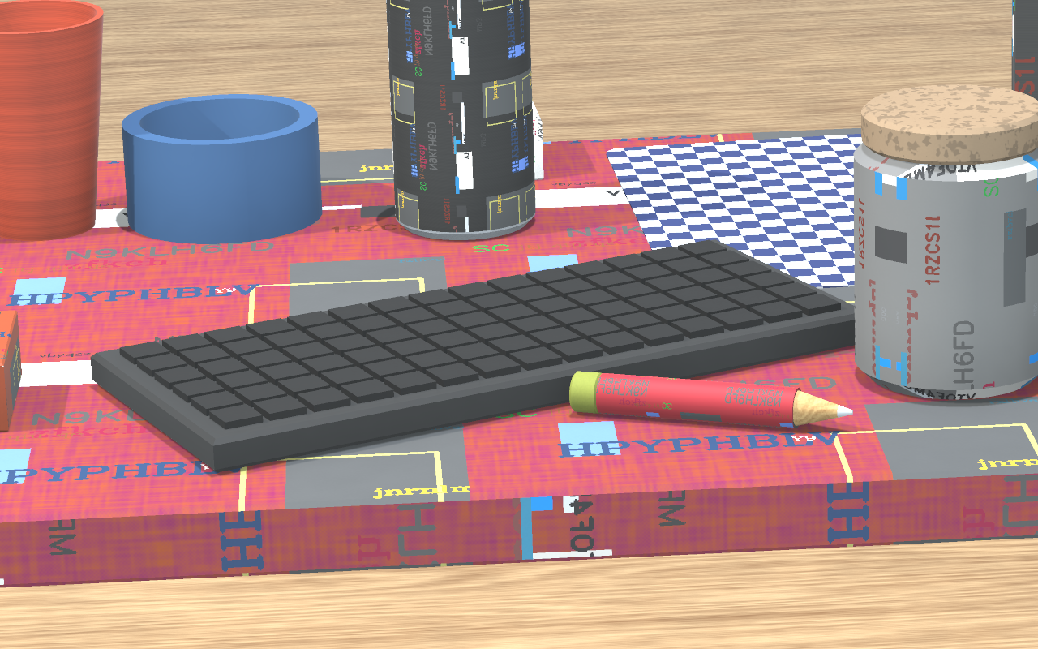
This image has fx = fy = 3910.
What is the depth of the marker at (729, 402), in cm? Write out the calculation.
Actual span: about 11.5 cm
Opposite edges: (569, 390), (852, 412)
Apparent span = sqrt((852 - 569)^2 + (412 - 390)^2) = 284 px
Distance from the camera = focal length * actual span / apparent span = 3910 * 11.5 / 284 = 158.3 cm
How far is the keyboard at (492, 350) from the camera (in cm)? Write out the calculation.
Actual span: about 29.9 cm
Opposite edges: (139, 415), (821, 290)
Apparent span = sqrt((821 - 139)^2 + (415 - 290)^2) = 693 px
Distance from the camera = focal length * actual span / apparent span = 3910 * 29.9 / 693 = 168.7 cm
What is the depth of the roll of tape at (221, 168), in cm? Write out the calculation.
Actual span: about 9.1 cm
Opposite edges: (125, 174), (319, 163)
Apparent span = sqrt((319 - 125)^2 + (174 - 163)^2) = 194 px
Distance from the camera = focal length * actual span / apparent span = 3910 * 9.1 / 194 = 183.4 cm
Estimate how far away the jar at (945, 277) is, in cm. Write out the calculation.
Actual span: about 13.1 cm
Opposite edges: (945, 84), (945, 398)
Apparent span = 398 - 84 = 314 px
Distance from the camera = focal length * actual span / apparent span = 3910 * 13.1 / 314 = 163.1 cm
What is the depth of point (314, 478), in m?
1.514
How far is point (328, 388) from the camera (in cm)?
156.0
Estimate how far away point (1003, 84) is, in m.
4.571
